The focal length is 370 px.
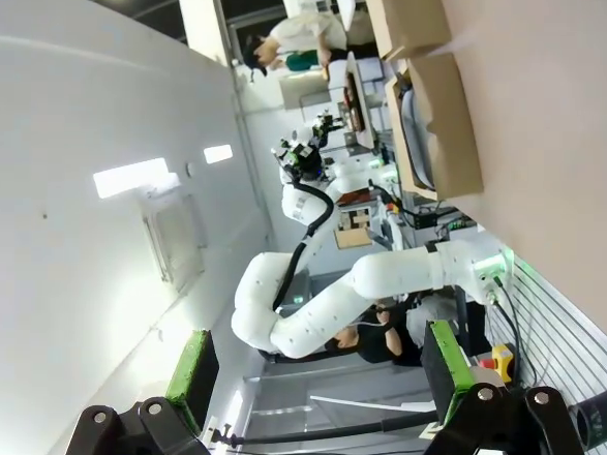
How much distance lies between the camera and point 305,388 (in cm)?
383.0

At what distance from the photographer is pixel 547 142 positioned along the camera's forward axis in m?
0.345

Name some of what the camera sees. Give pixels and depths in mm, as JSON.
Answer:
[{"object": "box", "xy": [450, 126], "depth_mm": 571}]

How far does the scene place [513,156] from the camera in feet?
1.446

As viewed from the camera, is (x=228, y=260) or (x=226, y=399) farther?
(x=228, y=260)

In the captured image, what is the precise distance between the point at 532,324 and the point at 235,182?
4.538 m

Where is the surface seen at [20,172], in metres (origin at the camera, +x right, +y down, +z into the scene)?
(-1.392, -0.284, 1.473)

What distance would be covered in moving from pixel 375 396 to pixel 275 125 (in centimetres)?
415.1

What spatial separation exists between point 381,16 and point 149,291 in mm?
2432

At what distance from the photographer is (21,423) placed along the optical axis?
1.167 meters

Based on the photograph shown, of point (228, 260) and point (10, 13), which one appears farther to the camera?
point (228, 260)

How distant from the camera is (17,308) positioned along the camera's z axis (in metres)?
1.335

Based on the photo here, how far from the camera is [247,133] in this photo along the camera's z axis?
578.1 centimetres

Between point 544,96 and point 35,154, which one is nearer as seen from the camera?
point 544,96

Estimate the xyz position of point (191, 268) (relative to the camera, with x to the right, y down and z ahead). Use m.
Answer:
(-0.980, 0.356, 3.195)

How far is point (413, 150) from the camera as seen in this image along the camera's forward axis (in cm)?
68.4

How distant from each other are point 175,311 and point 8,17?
238.5 centimetres

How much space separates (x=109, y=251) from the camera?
214.2 cm
